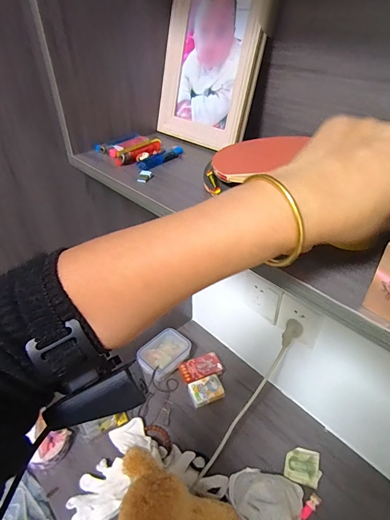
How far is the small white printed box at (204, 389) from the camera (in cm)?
78.4
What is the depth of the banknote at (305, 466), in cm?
66.0
